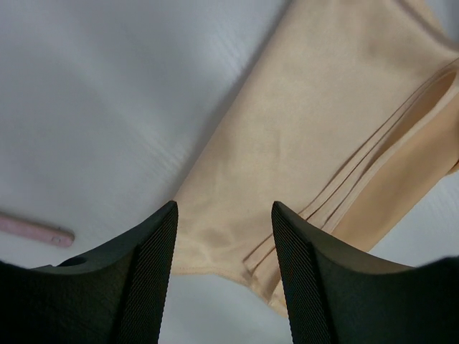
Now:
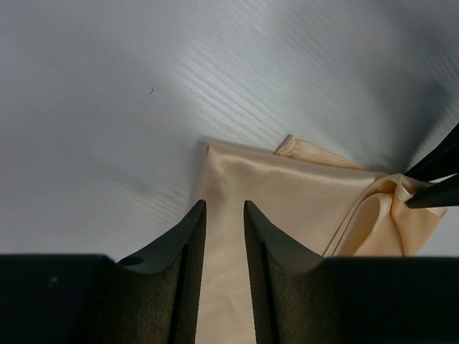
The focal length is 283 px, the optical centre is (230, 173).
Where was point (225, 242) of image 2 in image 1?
[291, 71]
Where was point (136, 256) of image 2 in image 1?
on the gripper
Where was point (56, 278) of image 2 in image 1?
on the gripper
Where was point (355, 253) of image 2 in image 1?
[408, 129]
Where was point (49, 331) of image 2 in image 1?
on the gripper
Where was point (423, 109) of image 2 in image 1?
out of view
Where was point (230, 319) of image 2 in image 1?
[264, 172]
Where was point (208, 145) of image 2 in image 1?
out of view
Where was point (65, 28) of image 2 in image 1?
out of view
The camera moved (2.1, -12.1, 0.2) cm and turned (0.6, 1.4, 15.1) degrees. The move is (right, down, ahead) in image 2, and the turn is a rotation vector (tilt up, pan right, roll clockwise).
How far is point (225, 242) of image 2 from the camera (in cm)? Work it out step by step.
Same point in image 1: (291, 71)
Lens distortion: small
Without the rotation = (291, 71) rotated by (-0.6, -1.4, -15.1) degrees = (256, 63)
Disparity in y = 63 - 242 = -179 px
Pixels from centre = 63 - 173 = -110 px
Depth = (focal length × move down - pixels from centre × move ahead) / disparity = (283 × (-12.1) - (-110) × 0.2) / (-179) = (-3424.3 - (-22)) / (-179) = -3402.3 / (-179) = 19.0 cm
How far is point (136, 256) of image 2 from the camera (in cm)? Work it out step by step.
Same point in image 1: it moves with the camera, so can't triangulate
Estimated depth ≈ 7.9 cm
